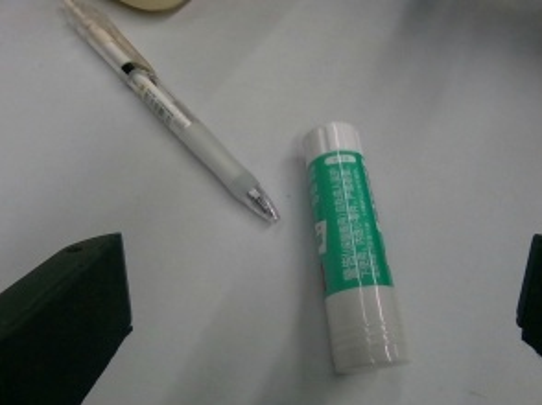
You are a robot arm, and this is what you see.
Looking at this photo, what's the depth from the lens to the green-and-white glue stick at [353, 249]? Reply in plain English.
The green-and-white glue stick at [353, 249] lies at roughly 6 inches from the camera.
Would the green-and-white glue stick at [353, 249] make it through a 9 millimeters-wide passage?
nope
